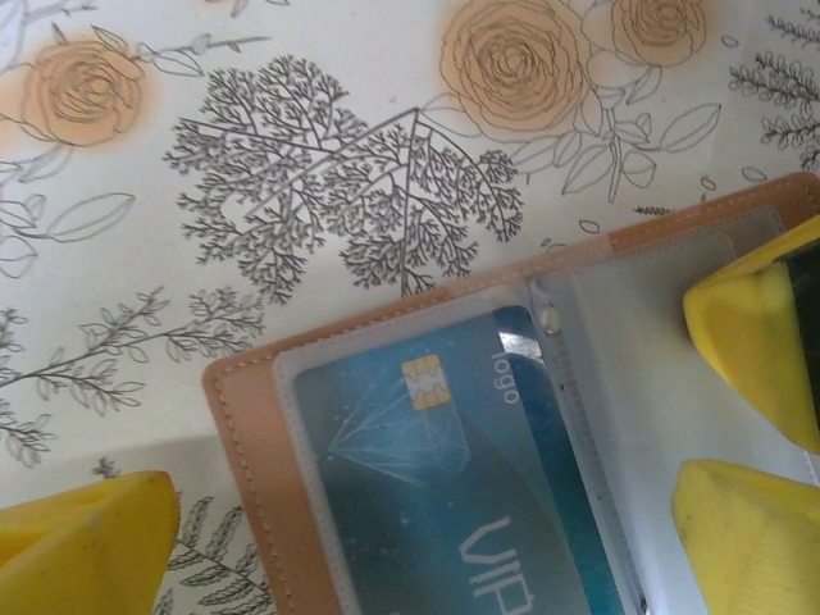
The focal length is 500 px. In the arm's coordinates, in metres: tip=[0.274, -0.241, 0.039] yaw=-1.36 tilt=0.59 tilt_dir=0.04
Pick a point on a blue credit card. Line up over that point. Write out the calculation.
Blue credit card: pixel (456, 499)
Going straight down, the gripper lands at: (416, 476)
Gap right in the picture ≈ 0.009 m
Gap up in the picture ≈ -0.005 m
Picture right, in the arm's axes = (cos(yaw), sin(yaw)) = (cos(-1.36), sin(-1.36)) = (0.209, -0.978)
Picture up, in the arm's axes = (-sin(yaw), cos(yaw)) = (0.978, 0.209)
Move = gap right × picture right + gap up × picture up = 0.009 × (0.209, -0.978) + (-0.005) × (0.978, 0.209) = (-0.003, -0.010) m
Target = tip + move = (0.274, -0.241) + (-0.003, -0.010) = (0.271, -0.251) m
Length of the move = √((-0.003)² + (-0.010)²) = 0.010 m
Lined up to begin with (within 0.02 m)? 0.010 < 0.02, so yes
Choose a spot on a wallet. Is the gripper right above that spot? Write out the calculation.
Wallet: pixel (468, 447)
Going straight down, the gripper lands at: (416, 476)
Gap right in the picture ≈ 0.011 m
Gap up in the picture ≈ 0.006 m
Picture right, in the arm's axes = (cos(yaw), sin(yaw)) = (cos(-1.36), sin(-1.36)) = (0.209, -0.978)
Picture up, in the arm's axes = (-sin(yaw), cos(yaw)) = (0.978, 0.209)
Move = gap right × picture right + gap up × picture up = 0.011 × (0.209, -0.978) + 0.006 × (0.978, 0.209) = (0.008, -0.010) m
Target = tip + move = (0.274, -0.241) + (0.008, -0.010) = (0.282, -0.251) m
Length of the move = √(0.008² + (-0.010)²) = 0.013 m
Lined up (within 0.02 m)? 0.013 < 0.02, so yes
